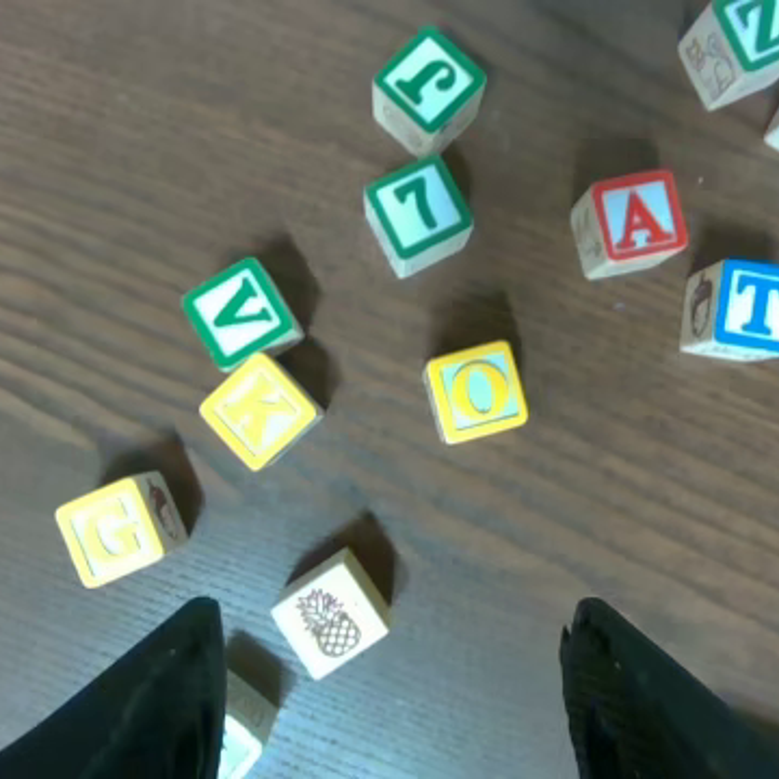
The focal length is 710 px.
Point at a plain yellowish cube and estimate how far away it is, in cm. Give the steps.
Pixel: (120, 522)
Edges: (70, 551), (174, 504)
Size in the image = sqrt((174 - 70)**2 + (551 - 504)**2) = 114 px
Actual size ~ 3.8 cm
Depth = focal length * actual size / size in the image = 710 * 3.8 / 114 = 23.7 cm
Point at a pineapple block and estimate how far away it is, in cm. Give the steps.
Pixel: (332, 606)
Edges: (305, 575), (358, 654)
Size in the image = sqrt((358 - 305)**2 + (654 - 575)**2) = 95 px
Actual size ~ 3.2 cm
Depth = focal length * actual size / size in the image = 710 * 3.2 / 95 = 23.9 cm
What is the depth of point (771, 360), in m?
0.273
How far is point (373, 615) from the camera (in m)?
0.238
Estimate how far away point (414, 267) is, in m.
0.264
